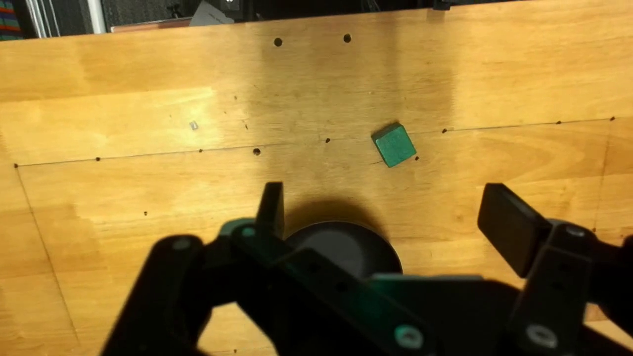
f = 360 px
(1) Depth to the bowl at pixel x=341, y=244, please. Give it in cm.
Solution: 50.0 cm
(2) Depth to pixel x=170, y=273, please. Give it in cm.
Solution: 9.3 cm
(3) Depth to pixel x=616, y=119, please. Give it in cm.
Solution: 45.6 cm
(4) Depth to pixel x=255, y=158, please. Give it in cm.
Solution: 46.2 cm
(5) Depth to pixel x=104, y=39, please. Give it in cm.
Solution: 43.0 cm
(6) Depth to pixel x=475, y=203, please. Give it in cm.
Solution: 48.1 cm
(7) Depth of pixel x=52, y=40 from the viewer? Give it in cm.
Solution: 42.9 cm
